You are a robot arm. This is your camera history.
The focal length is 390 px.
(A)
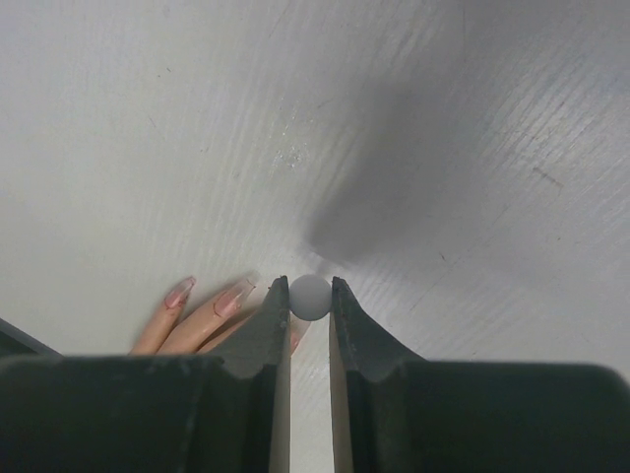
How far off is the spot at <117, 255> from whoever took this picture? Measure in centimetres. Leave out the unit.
19.8
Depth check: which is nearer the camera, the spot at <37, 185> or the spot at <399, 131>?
spot at <399, 131>
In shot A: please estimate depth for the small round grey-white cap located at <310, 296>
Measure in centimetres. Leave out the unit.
13.6
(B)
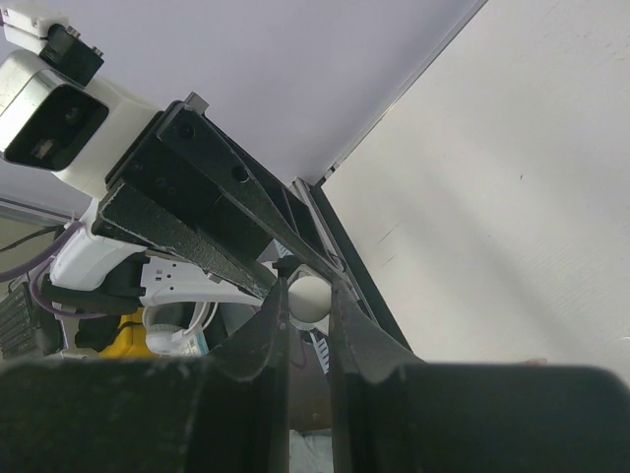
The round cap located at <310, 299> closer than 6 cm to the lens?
no
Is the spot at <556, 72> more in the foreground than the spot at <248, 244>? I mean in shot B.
no
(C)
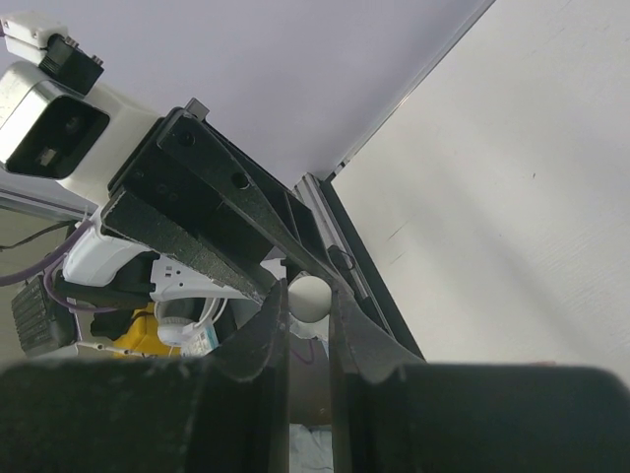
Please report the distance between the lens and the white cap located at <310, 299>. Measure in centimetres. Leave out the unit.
13.0
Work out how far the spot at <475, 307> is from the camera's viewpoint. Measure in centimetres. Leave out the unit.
52.1
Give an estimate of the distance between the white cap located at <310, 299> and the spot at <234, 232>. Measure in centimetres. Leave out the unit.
11.1
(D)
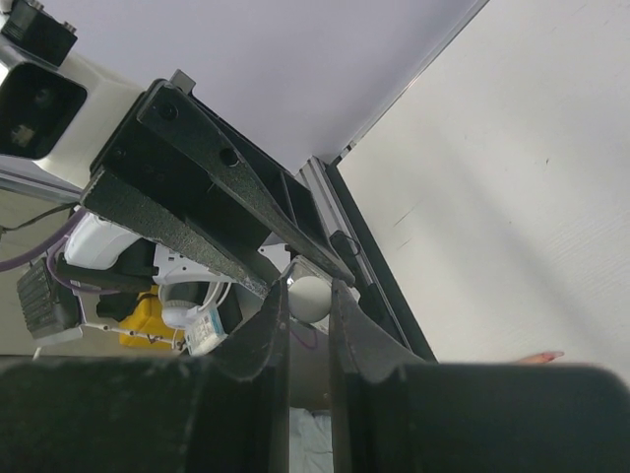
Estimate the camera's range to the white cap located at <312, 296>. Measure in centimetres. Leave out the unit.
12.8
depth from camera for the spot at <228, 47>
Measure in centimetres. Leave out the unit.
63.2
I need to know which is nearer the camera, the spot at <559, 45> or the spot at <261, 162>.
spot at <261, 162>
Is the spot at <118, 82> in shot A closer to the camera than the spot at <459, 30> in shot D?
yes
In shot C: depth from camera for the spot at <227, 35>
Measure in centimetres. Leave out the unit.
61.6
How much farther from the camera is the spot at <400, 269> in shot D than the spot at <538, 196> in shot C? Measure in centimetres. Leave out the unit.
12.1
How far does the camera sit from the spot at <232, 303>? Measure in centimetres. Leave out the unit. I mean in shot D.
90.8
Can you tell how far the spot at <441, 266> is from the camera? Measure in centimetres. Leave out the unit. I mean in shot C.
57.4
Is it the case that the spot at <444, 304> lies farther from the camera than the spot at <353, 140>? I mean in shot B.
no
